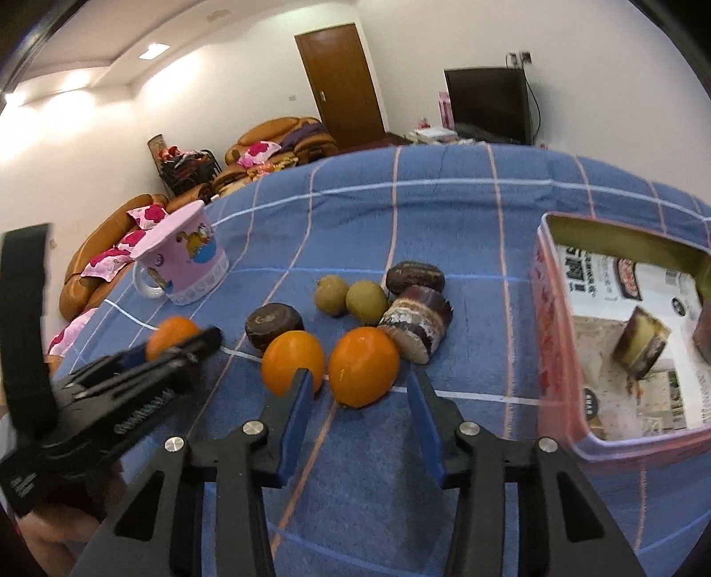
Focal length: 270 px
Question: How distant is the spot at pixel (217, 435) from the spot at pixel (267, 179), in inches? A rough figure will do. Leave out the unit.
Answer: 11

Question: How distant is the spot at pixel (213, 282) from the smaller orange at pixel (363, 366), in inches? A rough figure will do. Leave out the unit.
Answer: 9

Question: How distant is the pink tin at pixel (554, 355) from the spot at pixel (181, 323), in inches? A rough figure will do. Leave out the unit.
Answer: 8

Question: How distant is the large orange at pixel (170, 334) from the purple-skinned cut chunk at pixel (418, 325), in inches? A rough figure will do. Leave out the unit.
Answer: 6

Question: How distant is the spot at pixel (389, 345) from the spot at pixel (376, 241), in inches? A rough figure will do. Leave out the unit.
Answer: 5

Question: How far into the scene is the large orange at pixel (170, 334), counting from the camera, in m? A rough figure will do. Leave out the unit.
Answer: 0.14

